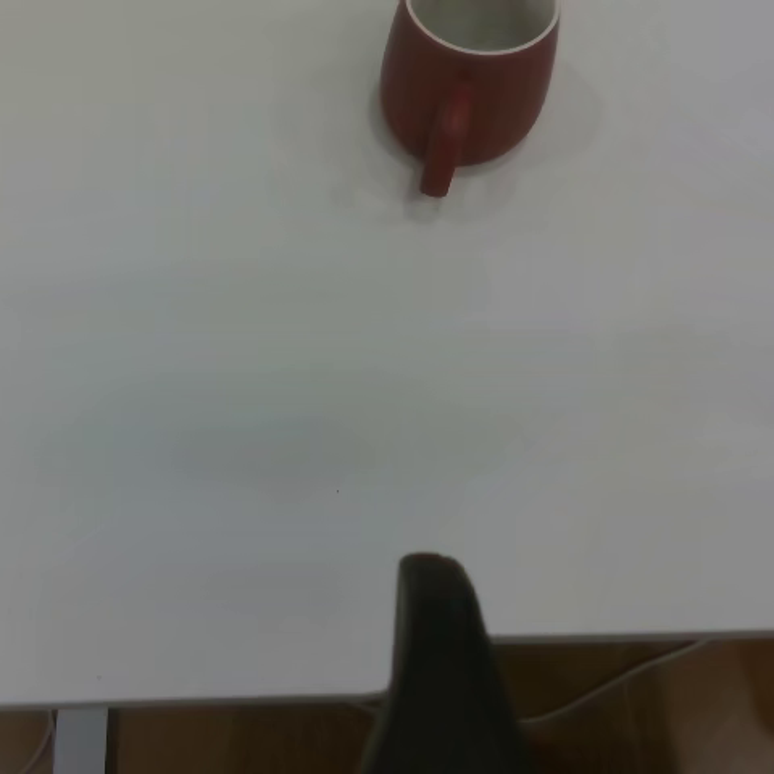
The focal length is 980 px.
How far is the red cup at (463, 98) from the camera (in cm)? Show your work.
Real size ≈ 9.0 cm
Edge pixels: (381, 98), (544, 98)
Size in the image = 544 - 381 = 163 px
Depth = focal length × real size / size in the image = 980 × 9.0 / 163 = 54.1 cm
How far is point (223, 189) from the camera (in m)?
0.572
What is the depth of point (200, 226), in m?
0.561
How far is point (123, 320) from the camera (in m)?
0.535
